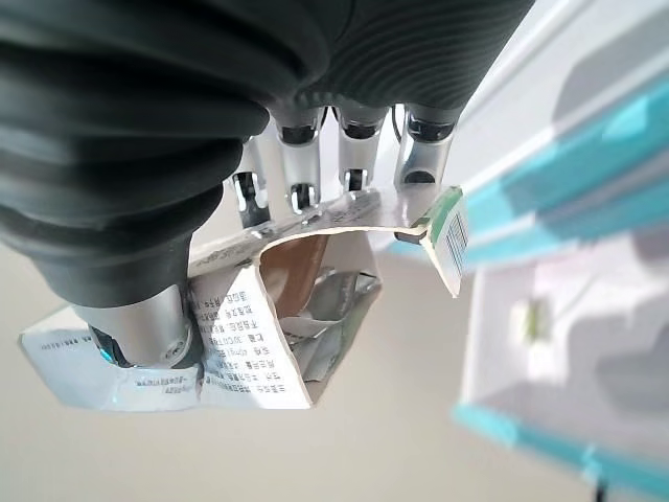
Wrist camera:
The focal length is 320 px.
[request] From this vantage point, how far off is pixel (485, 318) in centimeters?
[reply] 50.1 centimeters
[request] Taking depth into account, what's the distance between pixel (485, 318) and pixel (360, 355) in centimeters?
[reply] 28.7 centimeters
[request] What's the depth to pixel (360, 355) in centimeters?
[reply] 69.3 centimeters
